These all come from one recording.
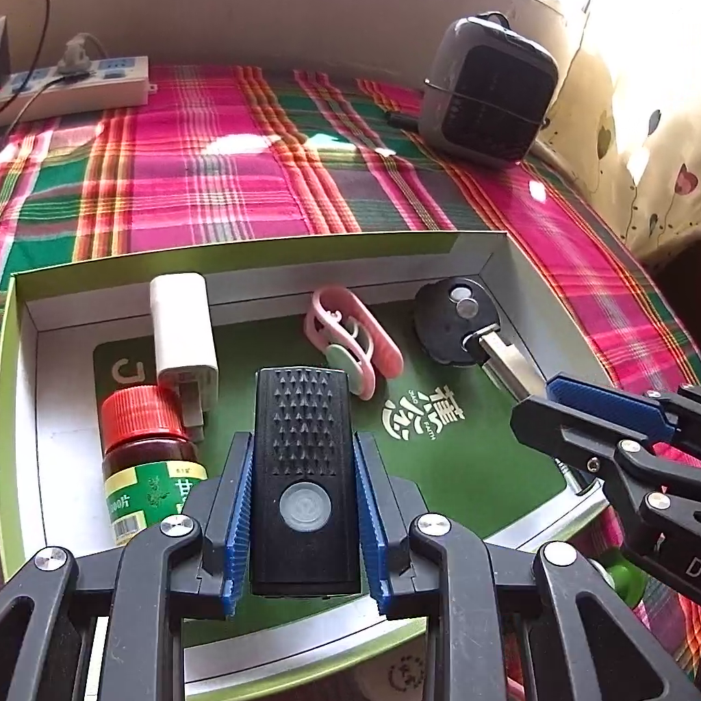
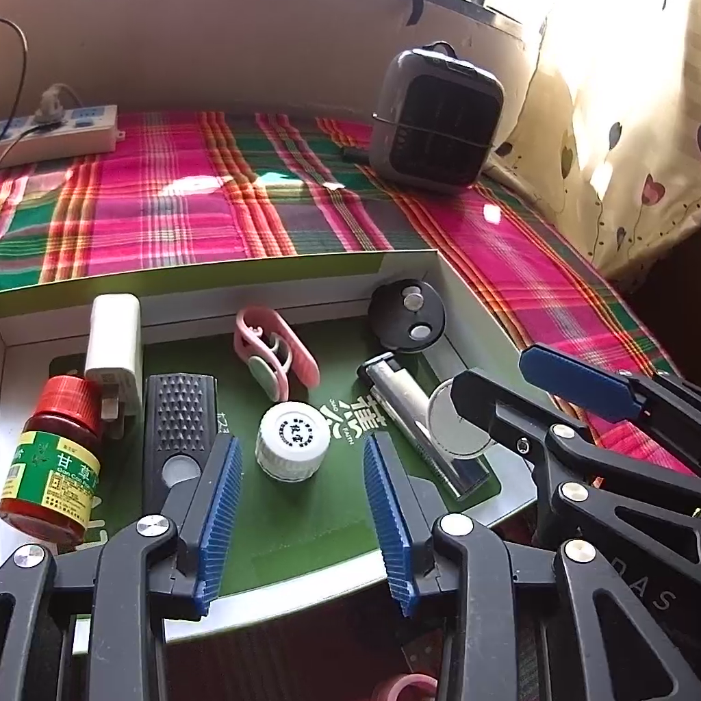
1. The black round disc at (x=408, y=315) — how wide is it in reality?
4.2 centimetres
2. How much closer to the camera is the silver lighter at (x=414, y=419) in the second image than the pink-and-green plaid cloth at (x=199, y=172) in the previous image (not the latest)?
6.2 centimetres
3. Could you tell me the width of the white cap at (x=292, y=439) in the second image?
2.7 centimetres
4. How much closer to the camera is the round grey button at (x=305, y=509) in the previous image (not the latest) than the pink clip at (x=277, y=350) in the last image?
8.7 centimetres
